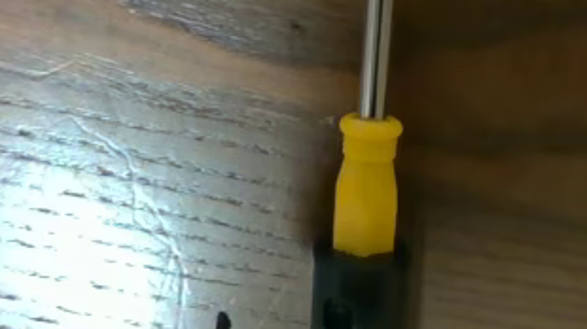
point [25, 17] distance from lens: 111 millimeters
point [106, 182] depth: 119 millimeters
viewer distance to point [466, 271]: 122 millimeters
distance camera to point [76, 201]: 121 millimeters
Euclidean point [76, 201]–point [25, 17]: 34 millimeters
